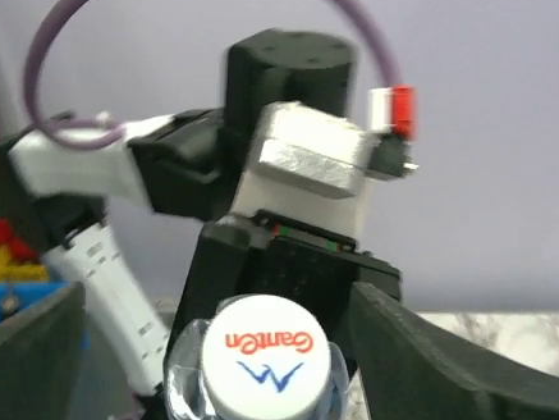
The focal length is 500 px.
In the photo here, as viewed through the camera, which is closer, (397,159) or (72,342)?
(72,342)

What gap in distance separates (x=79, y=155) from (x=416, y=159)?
0.491m

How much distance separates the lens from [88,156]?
39.7 centimetres

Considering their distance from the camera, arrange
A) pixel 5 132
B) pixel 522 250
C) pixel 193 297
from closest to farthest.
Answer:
pixel 193 297 < pixel 5 132 < pixel 522 250

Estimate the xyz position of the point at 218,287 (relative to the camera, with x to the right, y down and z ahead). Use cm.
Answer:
(-2.7, 3.4, 21.5)

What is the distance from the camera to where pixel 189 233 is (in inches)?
32.15

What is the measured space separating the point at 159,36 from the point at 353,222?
1.690ft

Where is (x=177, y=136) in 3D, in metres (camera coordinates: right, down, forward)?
(-0.068, -0.049, 0.331)

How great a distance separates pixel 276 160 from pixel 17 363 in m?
0.110

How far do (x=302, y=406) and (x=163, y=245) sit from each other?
74.3 cm

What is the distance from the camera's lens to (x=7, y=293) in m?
0.738

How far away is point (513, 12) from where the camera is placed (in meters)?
0.633

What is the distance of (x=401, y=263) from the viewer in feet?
2.739

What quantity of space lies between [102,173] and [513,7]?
20.72 inches

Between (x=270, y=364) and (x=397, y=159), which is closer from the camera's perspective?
(x=270, y=364)

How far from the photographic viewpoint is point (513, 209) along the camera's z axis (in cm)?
78.1

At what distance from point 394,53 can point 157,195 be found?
0.430m

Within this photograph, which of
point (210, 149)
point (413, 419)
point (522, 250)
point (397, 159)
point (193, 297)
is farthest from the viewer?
point (522, 250)

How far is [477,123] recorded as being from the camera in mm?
709

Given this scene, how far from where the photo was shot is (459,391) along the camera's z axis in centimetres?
7.7

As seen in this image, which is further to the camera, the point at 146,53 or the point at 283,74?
the point at 146,53

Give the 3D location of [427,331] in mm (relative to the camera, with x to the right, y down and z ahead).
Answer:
(30, 25, 103)

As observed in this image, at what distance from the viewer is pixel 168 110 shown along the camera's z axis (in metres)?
0.702
